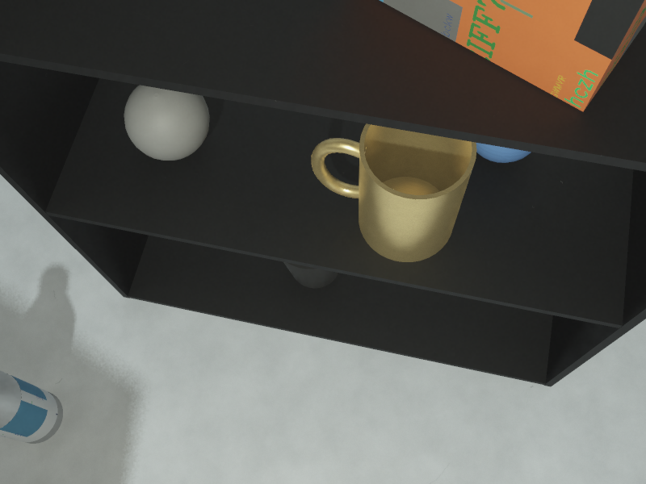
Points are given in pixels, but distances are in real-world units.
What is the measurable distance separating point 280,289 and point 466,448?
0.841 feet

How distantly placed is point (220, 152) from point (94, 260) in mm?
189

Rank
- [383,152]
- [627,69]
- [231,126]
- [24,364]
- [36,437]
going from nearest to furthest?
[627,69] < [383,152] < [231,126] < [36,437] < [24,364]

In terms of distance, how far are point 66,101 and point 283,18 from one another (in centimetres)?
28.7

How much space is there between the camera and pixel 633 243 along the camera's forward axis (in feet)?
1.734

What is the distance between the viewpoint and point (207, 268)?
789 mm

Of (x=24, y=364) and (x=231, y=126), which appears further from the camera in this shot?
(x=24, y=364)

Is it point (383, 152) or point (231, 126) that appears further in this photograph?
point (231, 126)

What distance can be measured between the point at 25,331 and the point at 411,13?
60.7 centimetres

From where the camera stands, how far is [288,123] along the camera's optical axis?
1.949 feet

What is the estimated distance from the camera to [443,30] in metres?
0.343

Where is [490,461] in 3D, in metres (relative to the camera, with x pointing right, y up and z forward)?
(0.168, -0.220, 0.706)

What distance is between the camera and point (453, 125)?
12.92 inches

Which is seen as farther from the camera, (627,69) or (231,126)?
(231,126)

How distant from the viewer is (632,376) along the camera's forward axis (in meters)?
0.732

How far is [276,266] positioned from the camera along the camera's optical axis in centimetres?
78.6

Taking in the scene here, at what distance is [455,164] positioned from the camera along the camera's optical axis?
50.5 cm

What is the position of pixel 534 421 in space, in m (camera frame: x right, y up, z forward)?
(0.216, -0.184, 0.719)

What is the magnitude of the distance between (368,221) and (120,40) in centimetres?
22.3

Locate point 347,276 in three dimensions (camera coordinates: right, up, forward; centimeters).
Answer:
(2.7, -3.8, 77.9)

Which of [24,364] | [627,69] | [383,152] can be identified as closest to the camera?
[627,69]

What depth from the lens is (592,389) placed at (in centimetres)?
72.9

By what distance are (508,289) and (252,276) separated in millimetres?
334
